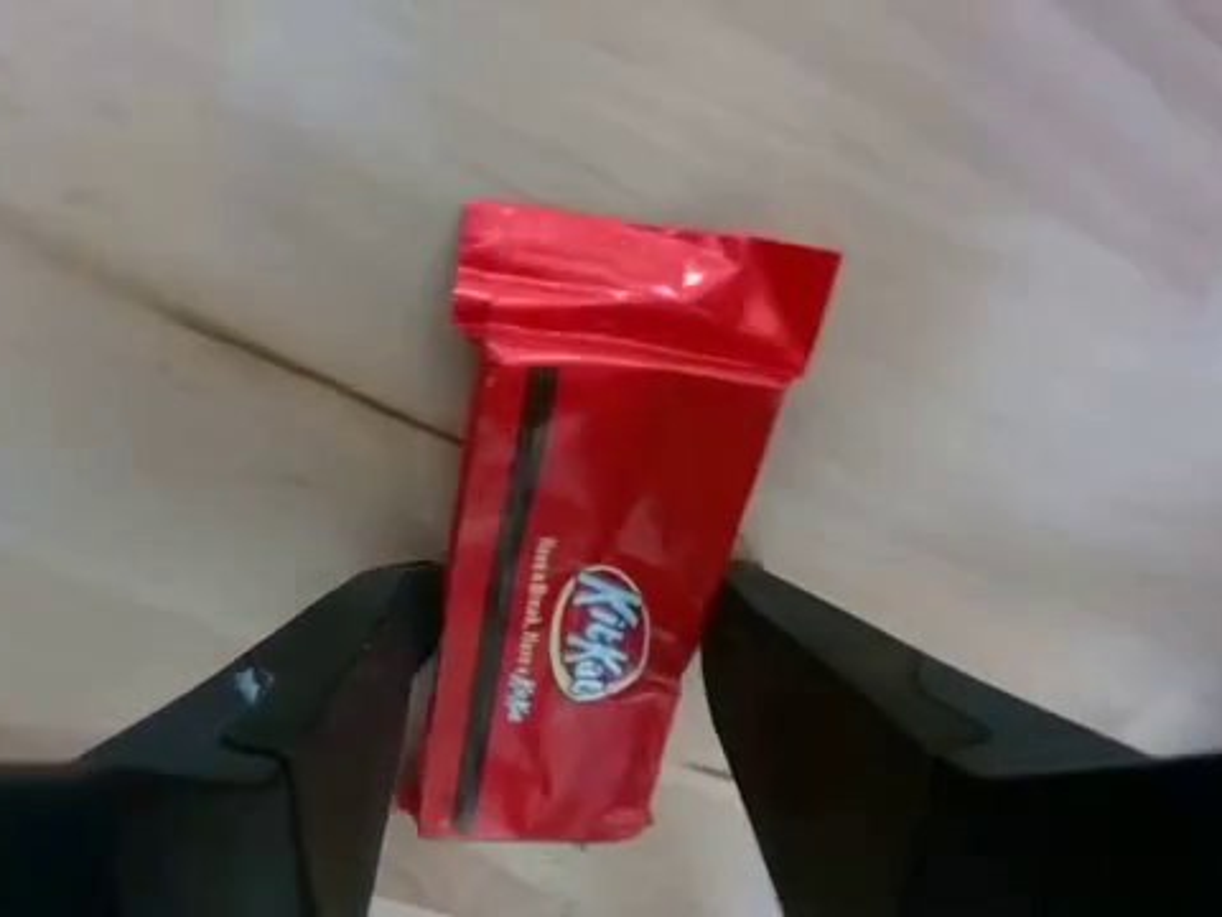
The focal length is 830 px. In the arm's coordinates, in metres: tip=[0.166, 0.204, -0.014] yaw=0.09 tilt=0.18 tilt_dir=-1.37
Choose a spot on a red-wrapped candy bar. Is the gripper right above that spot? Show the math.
Red-wrapped candy bar: at (614, 599)
Where the gripper would land: (574, 593)
Error right in the picture: about 0.002 m
Error up in the picture: about 0.010 m
Picture right, in the arm's axes = (cos(yaw), sin(yaw)) = (cos(0.09), sin(0.09)) = (0.996, 0.090)
Picture up, in the arm's axes = (-sin(yaw), cos(yaw)) = (-0.090, 0.996)
Move = error right * picture right + error up * picture up = 0.002 * (0.996, 0.090) + 0.010 * (-0.090, 0.996) = (0.001, 0.010) m
New position = tip + move = (0.166, 0.204) + (0.001, 0.010) = (0.167, 0.214) m
Length of the move = sqrt(0.001^2 + 0.010^2) = 0.010 m
Lined up (within 0.02 m)? 0.010 < 0.02, so yes
